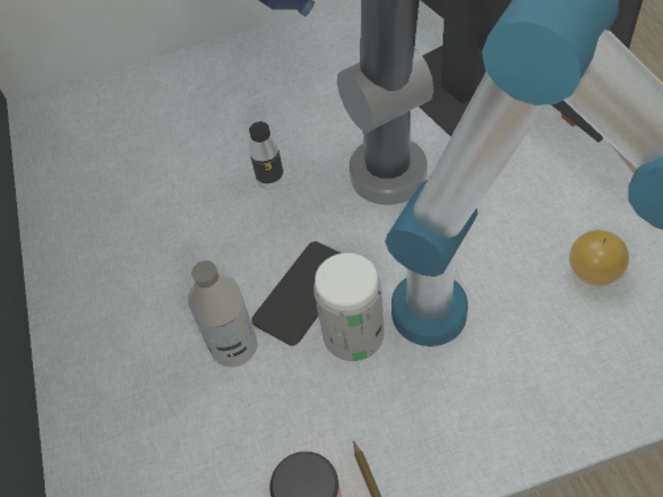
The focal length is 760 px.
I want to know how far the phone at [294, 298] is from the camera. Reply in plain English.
The phone at [294, 298] is at a depth of 1.060 m.

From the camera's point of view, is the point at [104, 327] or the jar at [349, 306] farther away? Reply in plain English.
Between the jar at [349, 306] and the point at [104, 327], the one lying at greater depth is the point at [104, 327].

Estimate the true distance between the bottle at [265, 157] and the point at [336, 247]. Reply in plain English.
The actual distance between the bottle at [265, 157] and the point at [336, 247] is close to 0.172 m.

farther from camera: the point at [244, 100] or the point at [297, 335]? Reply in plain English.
Comparing how far the point at [244, 100] and the point at [297, 335] are from the camera, the farther is the point at [244, 100].

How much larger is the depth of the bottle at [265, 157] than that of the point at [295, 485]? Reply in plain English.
Relative to the camera, the bottle at [265, 157] is deeper than the point at [295, 485] by 0.326 m.

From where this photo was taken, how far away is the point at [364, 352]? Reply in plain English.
The point at [364, 352] appears at a camera distance of 0.985 m.

